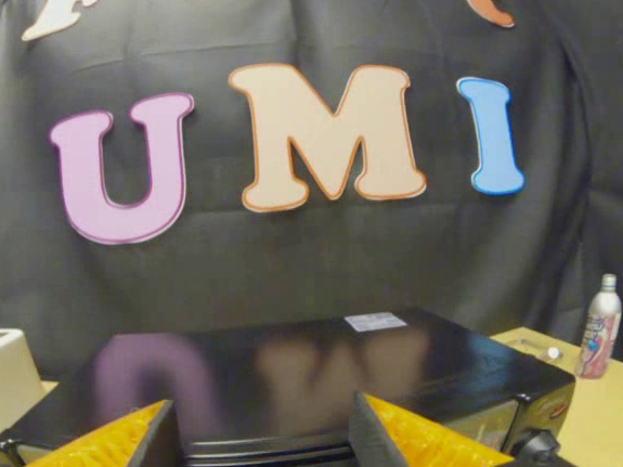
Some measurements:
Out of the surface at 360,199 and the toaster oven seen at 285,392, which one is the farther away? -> My answer is the surface at 360,199.
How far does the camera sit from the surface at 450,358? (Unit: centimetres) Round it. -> Around 21 centimetres.
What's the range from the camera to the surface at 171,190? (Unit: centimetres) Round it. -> I'd estimate 57 centimetres.
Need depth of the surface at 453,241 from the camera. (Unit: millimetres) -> 676 millimetres from the camera.
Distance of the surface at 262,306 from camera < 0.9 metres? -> Yes
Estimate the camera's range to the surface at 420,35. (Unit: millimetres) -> Roughly 672 millimetres from the viewpoint.
